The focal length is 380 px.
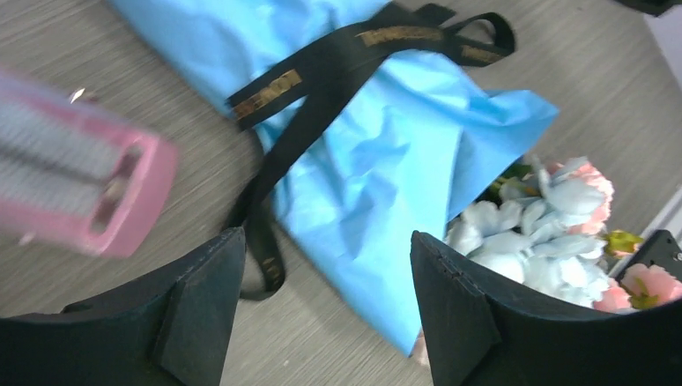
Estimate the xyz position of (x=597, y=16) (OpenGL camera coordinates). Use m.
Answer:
(0.315, 0.217, -0.467)

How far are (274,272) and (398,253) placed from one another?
0.375ft

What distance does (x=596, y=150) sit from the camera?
451 millimetres

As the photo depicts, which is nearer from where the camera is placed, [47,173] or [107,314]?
[107,314]

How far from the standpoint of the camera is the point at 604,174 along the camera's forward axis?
0.454 meters

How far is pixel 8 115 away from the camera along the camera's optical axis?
122 mm

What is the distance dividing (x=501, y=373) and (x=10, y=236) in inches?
12.57

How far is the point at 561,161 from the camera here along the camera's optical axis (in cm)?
43.0

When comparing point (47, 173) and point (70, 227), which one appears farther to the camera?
point (70, 227)

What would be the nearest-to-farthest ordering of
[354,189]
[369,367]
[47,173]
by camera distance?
[47,173] → [354,189] → [369,367]

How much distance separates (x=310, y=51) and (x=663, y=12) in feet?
0.716

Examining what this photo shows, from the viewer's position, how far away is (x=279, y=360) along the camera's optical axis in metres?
0.314

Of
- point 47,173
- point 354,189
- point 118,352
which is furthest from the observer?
point 354,189

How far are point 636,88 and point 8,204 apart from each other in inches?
24.42

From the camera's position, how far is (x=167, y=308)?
83 millimetres

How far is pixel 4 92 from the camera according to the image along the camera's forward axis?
0.388ft

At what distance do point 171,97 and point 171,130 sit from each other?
0.088ft

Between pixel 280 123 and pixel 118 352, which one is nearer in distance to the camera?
pixel 118 352

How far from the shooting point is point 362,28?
22.9 centimetres

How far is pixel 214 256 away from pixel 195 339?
0.025 meters

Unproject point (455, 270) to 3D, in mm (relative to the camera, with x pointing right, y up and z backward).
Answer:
(30, -21, -101)

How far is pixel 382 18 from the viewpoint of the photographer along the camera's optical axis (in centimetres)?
24.0

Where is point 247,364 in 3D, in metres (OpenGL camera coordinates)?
(-0.076, -0.138, -0.305)
